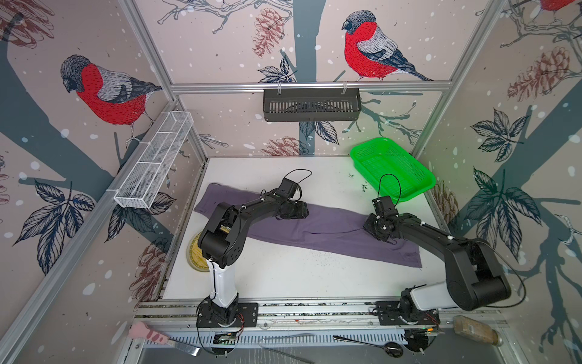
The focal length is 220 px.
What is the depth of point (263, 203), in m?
0.654
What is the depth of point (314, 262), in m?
0.868
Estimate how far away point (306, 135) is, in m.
1.209
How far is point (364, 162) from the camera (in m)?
1.209
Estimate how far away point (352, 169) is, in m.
1.191
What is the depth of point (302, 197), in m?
0.843
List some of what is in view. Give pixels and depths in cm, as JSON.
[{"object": "black hanging wire basket", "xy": [312, 104], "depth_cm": 108.9}]
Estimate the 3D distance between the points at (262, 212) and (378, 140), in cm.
82.6
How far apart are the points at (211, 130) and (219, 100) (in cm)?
19.2
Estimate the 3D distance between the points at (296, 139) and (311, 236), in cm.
55.3
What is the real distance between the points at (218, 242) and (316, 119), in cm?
62.5
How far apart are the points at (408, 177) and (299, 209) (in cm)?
62.4
